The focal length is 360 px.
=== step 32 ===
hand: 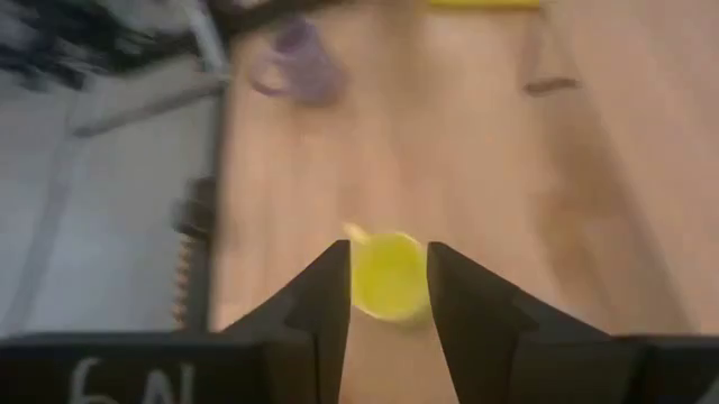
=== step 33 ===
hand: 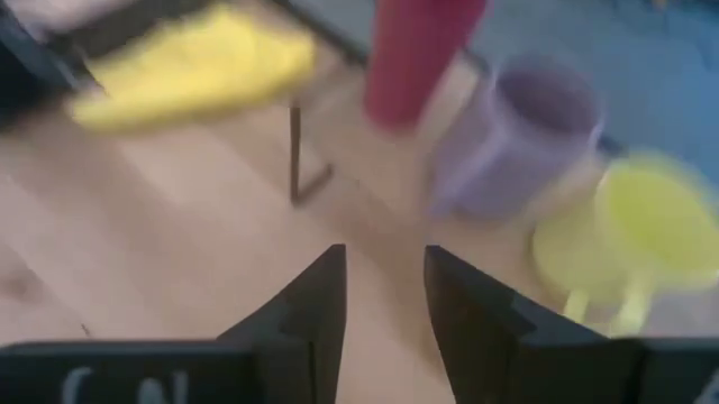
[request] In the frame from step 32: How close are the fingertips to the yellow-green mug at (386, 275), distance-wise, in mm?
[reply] About 282 mm.
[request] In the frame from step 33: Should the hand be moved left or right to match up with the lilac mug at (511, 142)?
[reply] Right.
